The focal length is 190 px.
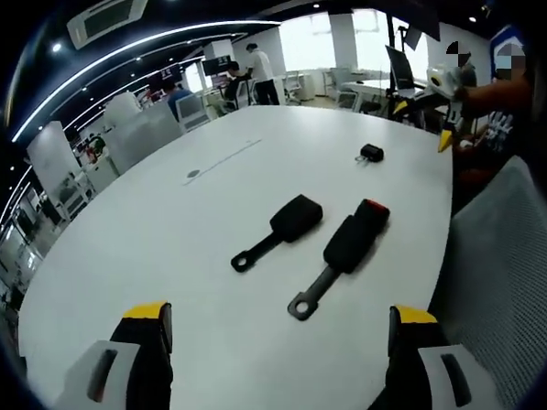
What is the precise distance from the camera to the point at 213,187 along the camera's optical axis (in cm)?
43.8

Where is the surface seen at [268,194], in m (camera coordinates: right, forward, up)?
(-0.011, 0.376, 0.020)

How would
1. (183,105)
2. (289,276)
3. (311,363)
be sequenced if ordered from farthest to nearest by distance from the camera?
(183,105) → (289,276) → (311,363)

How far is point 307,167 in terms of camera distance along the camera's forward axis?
42.8cm

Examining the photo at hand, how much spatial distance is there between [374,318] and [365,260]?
0.082 metres

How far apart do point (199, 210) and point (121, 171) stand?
79.8cm

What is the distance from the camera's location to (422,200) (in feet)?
0.944

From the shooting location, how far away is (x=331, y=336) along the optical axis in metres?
0.172

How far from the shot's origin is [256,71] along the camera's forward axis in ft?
8.835

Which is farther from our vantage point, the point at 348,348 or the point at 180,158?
the point at 180,158

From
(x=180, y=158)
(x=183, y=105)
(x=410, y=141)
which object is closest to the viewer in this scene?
(x=410, y=141)

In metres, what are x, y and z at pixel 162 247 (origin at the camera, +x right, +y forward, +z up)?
(-0.211, 0.319, -0.078)

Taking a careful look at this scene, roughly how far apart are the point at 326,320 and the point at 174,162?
668 mm

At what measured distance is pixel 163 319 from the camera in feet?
0.241

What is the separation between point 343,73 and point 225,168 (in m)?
2.987

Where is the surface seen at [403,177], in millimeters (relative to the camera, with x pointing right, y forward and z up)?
(278, 347, 63)

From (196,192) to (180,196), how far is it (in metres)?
0.049

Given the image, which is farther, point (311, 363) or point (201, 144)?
point (201, 144)

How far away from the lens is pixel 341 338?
0.548 ft

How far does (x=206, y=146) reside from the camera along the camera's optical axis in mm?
662

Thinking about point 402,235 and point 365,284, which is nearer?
point 365,284

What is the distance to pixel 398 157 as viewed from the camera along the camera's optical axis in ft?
1.331

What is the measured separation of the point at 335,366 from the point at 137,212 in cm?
53.8
